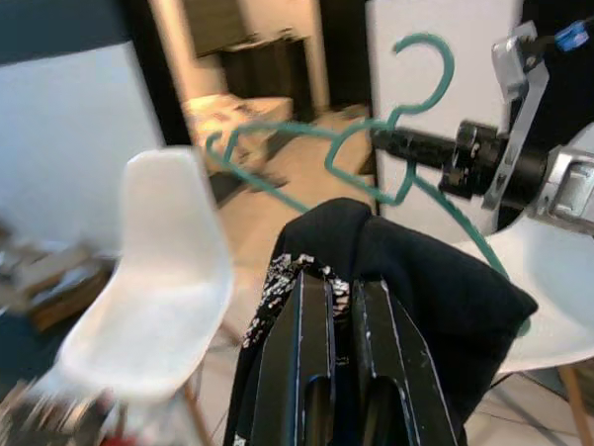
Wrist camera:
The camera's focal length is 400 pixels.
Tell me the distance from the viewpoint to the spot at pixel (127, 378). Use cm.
Around 90.9 cm.

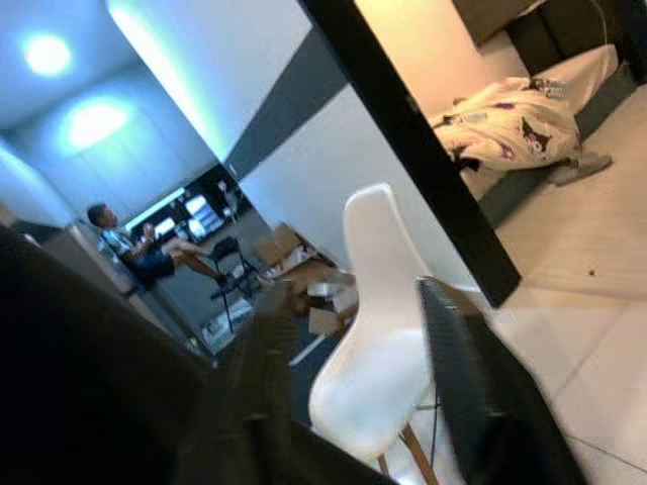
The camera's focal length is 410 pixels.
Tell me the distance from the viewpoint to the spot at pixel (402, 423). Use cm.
Around 80.8 cm.

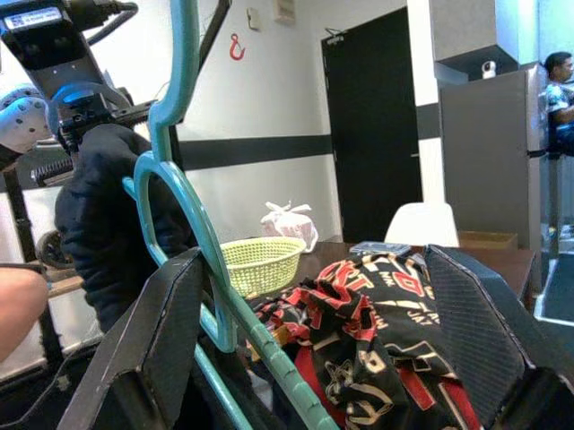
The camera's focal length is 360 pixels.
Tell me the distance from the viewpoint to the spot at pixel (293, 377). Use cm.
Around 10.2 cm.

